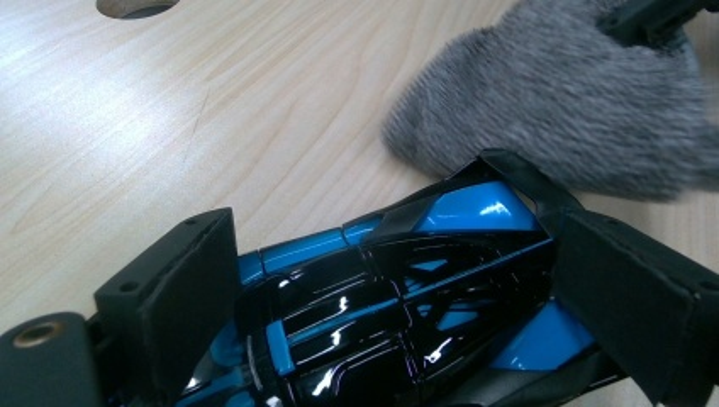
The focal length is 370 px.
[request] Is point 338,340 farther from the camera than point 613,204? True or false?
[reply] False
[request] How far away does point 124,102 sit from the point where this was shot?
[reply] 172 millimeters
[request] If you measured straight from point 613,204 to point 370,251 with a ruler, what would you get?
[reply] 110 millimeters
[request] what depth is point 185,202 at
[reply] 141 millimeters
[request] How far is point 124,102 located from point 185,202?
[reply] 71 millimeters
[request] Find the depth of point 129,209.
[reply] 139 millimeters
[request] If you measured from the camera, would point 370,251 or point 353,109 be closer?
[reply] Point 370,251
